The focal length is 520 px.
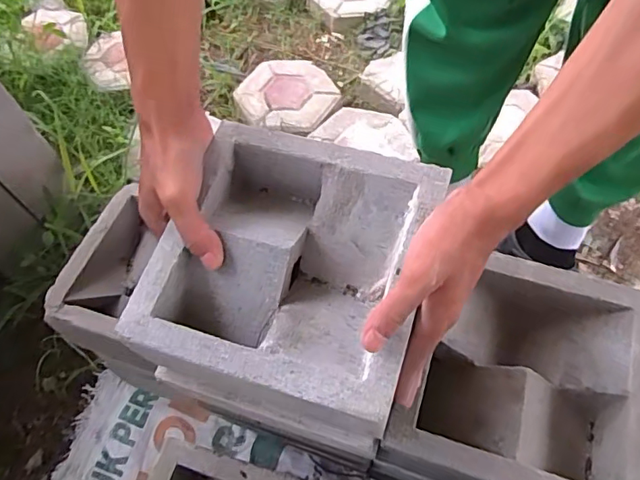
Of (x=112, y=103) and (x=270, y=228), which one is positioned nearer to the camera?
(x=270, y=228)

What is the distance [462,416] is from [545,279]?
0.485 feet

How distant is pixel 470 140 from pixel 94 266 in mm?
500

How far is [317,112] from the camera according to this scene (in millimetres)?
1030

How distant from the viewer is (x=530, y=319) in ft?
1.573

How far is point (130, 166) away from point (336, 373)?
713mm

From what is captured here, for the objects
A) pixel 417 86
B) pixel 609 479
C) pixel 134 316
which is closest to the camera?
pixel 134 316

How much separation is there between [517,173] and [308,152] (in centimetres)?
17.0

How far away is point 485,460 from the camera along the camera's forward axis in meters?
0.401

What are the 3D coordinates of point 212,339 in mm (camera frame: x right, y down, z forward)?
(-74, 68, 355)

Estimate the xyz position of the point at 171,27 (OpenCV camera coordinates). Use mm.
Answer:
(-103, -147, 359)

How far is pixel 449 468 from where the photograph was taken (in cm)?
40.3

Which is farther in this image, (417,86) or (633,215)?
(633,215)

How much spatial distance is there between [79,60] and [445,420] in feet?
3.590

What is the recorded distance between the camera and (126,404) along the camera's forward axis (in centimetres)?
79.5

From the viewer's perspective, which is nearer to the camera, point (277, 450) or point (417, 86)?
point (417, 86)

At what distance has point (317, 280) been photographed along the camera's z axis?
1.422 ft

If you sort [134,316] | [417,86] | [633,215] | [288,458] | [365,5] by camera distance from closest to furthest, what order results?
[134,316] < [417,86] < [288,458] < [633,215] < [365,5]

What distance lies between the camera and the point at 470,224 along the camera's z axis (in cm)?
32.7

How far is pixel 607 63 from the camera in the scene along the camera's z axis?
10.78 inches

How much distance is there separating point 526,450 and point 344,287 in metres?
0.190

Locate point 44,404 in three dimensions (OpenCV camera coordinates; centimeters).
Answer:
(-43.1, 25.7, 80.8)

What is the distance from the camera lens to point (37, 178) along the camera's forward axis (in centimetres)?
80.5
